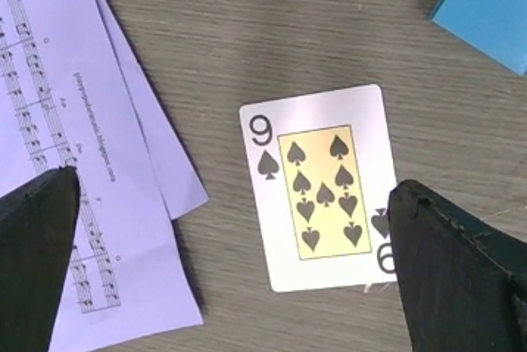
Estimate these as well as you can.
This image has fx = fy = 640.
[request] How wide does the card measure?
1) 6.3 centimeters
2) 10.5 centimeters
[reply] 1)
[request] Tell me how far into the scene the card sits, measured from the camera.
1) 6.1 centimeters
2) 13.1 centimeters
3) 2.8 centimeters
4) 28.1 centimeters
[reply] 4)
